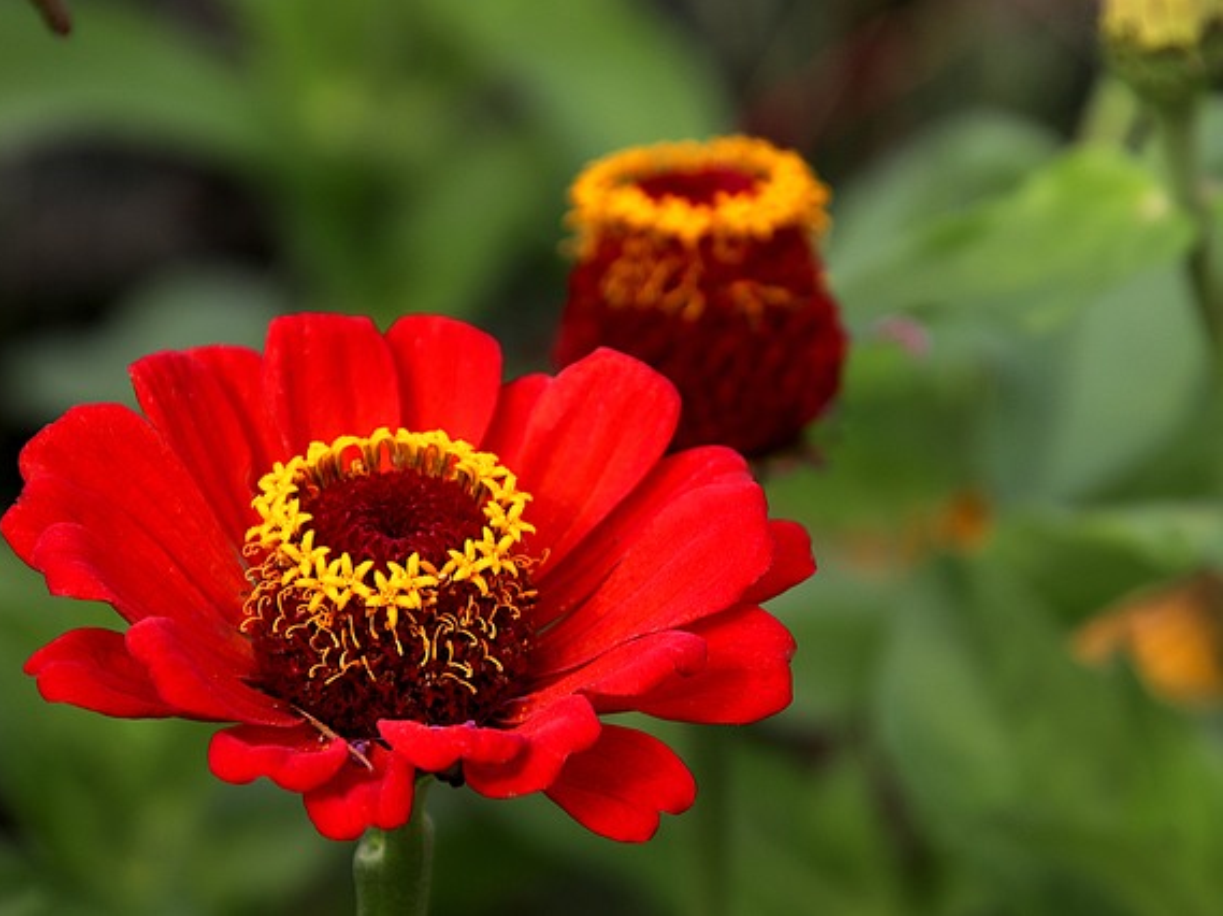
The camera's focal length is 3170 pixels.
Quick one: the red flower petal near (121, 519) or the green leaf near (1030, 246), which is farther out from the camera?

The green leaf

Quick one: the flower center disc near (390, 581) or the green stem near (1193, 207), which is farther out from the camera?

The green stem

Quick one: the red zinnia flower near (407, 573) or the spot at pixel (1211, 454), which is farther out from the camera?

The spot at pixel (1211, 454)

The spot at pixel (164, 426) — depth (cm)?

Approximately 25.2 centimetres

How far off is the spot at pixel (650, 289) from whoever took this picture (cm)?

Approximately 29.3 centimetres

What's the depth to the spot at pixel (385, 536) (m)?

Approximately 0.252 metres

